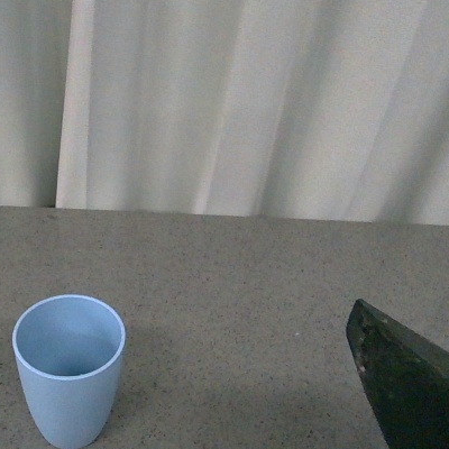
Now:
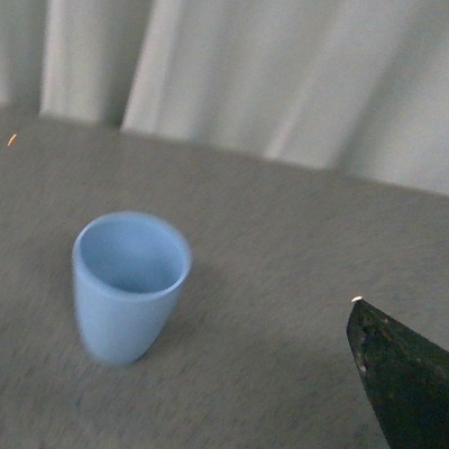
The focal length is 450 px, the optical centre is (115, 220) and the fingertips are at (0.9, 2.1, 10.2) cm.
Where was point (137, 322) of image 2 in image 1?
[88, 400]
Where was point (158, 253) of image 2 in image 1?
[95, 328]
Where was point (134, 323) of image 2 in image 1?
[85, 402]
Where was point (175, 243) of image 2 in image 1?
[110, 315]
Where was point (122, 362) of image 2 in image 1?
[81, 444]
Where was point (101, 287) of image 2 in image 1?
[45, 374]
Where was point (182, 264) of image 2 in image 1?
[120, 334]
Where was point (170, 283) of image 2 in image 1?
[110, 355]
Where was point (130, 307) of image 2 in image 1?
[78, 386]
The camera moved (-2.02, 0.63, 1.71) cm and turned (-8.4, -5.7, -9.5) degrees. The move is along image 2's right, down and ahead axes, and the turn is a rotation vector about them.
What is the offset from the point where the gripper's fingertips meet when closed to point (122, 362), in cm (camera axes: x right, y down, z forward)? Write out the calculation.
Match in image 1: (81, 444)
Lens distortion: small
Without the rotation = (81, 444) rotated by (8.4, 5.7, 9.5) degrees = (97, 362)
Parallax in x = 97 - 122 = -25 px
Pixels from centre = 97 - 115 = -18 px
Depth = (focal length * move right - pixels from centre * move ahead) / parallax = (450 * (-2.02) - (-18) * 1.71) / (-25) = (-909 - (-30.78)) / (-25) = -878.22 / (-25) = 35.1 cm
Right of the camera = (x - centre x) * depth / focal length = (122 - 115) * 35.1 / 450 = 0.5 cm
Down from the camera = (y - centre y) * depth / focal length = (362 - 220) * 35.1 / 450 = 11.1 cm
Offset = (right, down, depth) - fingertips = (0.5, 11.1, 35.1) - (0.9, 2.1, 10.2) = (-0.4, 9.0, 24.9) cm
Is that point where the fingertips would close? no
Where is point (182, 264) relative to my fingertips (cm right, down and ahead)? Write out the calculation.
Match in image 1: (120, 334)
Lens distortion: small
Without the rotation = (120, 334) rotated by (8.4, 5.7, 9.5) degrees = (151, 269)
Parallax in x = 151 - 182 = -31 px
Pixels from centre = 151 - 115 = 36 px
Depth = (focal length * move right - pixels from centre * move ahead) / parallax = (450 * (-2.02) - 36 * 1.71) / (-31) = (-909 - 61.56) / (-31) = -970.56 / (-31) = 31.3 cm
Right of the camera = (x - centre x) * depth / focal length = (182 - 115) * 31.3 / 450 = 4.7 cm
Down from the camera = (y - centre y) * depth / focal length = (264 - 220) * 31.3 / 450 = 3.1 cm
Offset = (right, down, depth) - fingertips = (4.7, 3.1, 31.3) - (0.9, 2.1, 10.2) = (3.8, 1.0, 21.1) cm
Is that point where the fingertips would close? no
